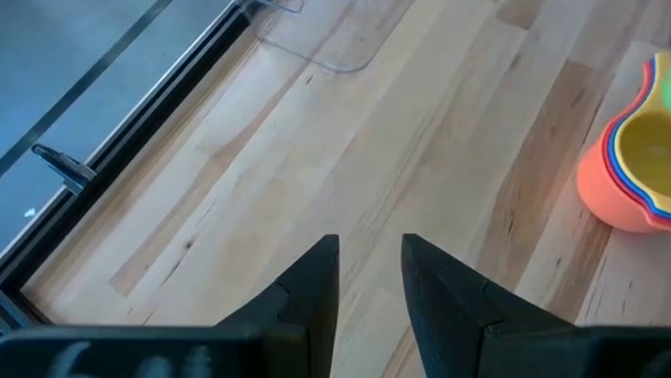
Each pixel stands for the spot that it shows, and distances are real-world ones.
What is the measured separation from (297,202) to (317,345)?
0.866 ft

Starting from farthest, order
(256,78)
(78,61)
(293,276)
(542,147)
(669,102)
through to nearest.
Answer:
1. (78,61)
2. (256,78)
3. (542,147)
4. (669,102)
5. (293,276)

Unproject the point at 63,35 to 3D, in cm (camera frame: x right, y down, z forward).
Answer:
(-132.9, -74.7, 180.5)

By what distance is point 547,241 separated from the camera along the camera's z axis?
286 millimetres

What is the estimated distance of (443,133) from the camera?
33.5 cm

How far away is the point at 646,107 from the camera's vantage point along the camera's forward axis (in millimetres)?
251

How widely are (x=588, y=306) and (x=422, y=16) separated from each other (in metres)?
0.31

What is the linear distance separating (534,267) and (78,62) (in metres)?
2.08

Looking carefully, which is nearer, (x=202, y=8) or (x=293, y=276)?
(x=293, y=276)

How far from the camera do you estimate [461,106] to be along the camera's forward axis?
343 millimetres

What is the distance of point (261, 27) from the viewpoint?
16.26 inches

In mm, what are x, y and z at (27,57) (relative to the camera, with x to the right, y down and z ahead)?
(-1471, -628, 1772)

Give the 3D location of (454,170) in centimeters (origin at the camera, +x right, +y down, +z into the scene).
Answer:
(10.4, -1.6, 31.9)

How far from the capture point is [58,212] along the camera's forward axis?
340 mm

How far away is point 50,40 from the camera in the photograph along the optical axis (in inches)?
70.89

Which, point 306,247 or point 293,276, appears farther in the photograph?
point 306,247

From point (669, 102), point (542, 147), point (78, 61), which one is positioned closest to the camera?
point (669, 102)

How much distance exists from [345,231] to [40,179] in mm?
1663

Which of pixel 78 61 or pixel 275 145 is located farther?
pixel 78 61

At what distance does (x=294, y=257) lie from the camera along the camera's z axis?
0.31m

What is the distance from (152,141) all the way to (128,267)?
127mm

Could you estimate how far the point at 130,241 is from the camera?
33.4cm

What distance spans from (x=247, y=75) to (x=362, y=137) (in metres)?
0.15
